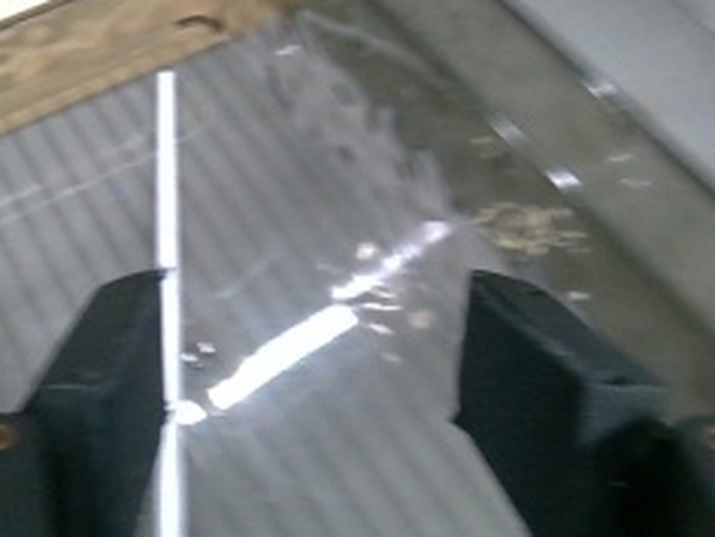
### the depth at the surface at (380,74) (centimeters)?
18.4

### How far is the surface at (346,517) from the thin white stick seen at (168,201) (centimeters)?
11.6

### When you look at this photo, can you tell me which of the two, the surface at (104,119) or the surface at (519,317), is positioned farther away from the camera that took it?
surface at (104,119)

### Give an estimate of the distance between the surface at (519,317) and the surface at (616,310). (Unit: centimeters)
7.5

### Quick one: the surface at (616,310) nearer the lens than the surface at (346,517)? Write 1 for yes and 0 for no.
1

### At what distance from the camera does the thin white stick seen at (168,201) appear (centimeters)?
21.7

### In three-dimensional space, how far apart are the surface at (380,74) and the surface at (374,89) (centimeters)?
0.7

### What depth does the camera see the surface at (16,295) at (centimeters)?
19.5

